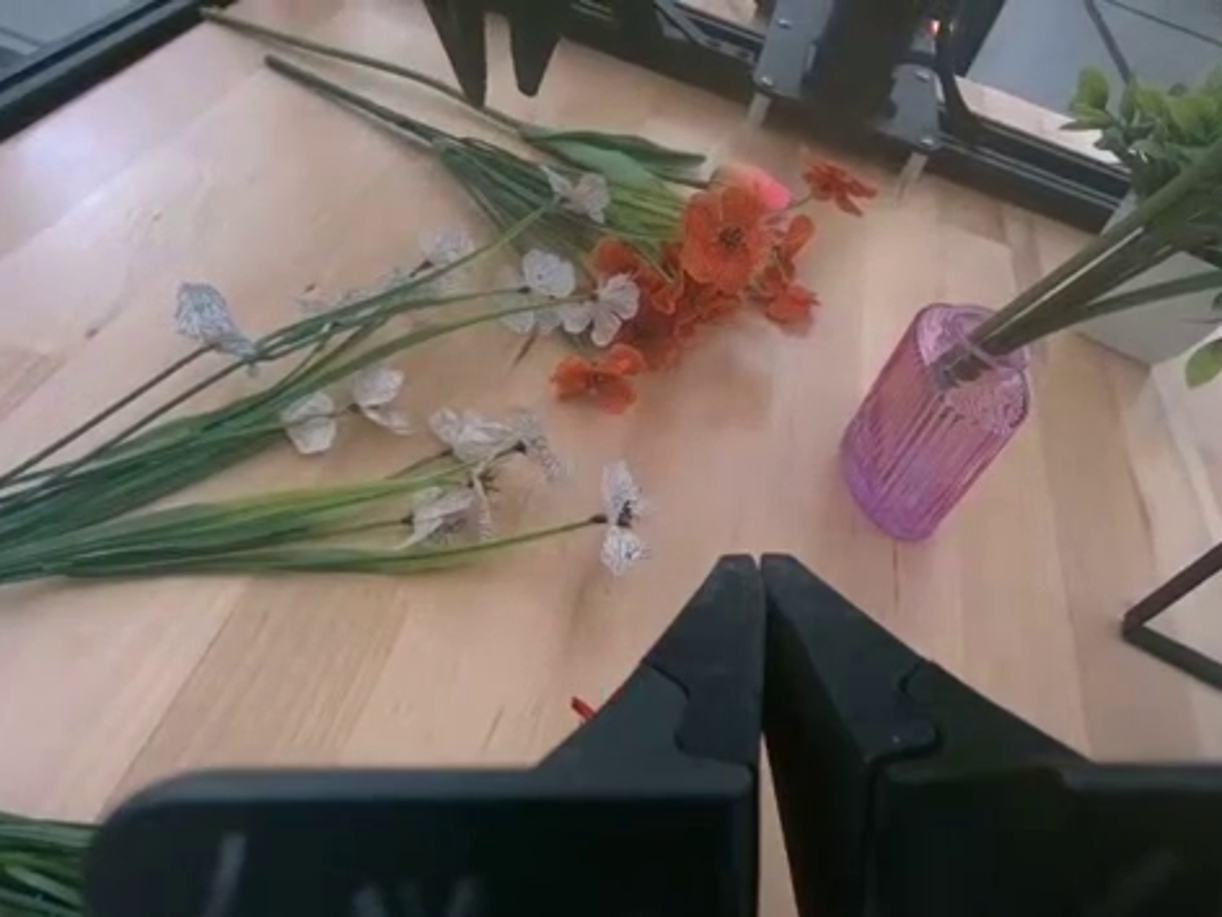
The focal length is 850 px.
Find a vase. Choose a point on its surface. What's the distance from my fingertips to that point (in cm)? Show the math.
Where the fingertips would meet: at (764, 605), depth ≈ 10.9 cm
Vase: at (930, 426), depth ≈ 28.9 cm
Ahead = object depth - fingertip depth = 28.9 - 10.9 = 18.0 cm
Right of the fingertips ≈ 7.5 cm
Down from the fingertips ≈ -3.1 cm
Distance = √(ahead² + right² + down²) = √(18.0² + 7.5² + (-3.1)²) = 19.7 cm
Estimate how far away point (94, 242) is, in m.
0.32
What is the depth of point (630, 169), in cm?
43.1
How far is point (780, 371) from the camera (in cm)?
37.9
